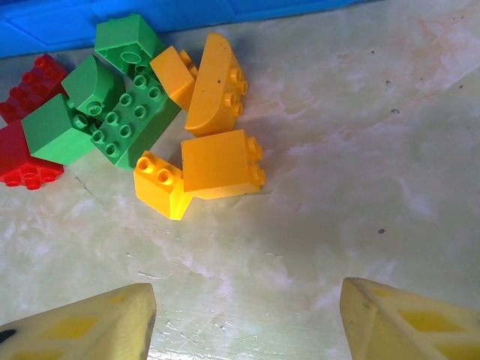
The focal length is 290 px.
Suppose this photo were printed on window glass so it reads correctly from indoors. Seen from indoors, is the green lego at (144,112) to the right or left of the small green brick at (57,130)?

Right.

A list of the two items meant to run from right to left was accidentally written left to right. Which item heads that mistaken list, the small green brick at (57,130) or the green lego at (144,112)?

The small green brick.

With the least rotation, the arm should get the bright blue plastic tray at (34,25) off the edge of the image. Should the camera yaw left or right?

Right.

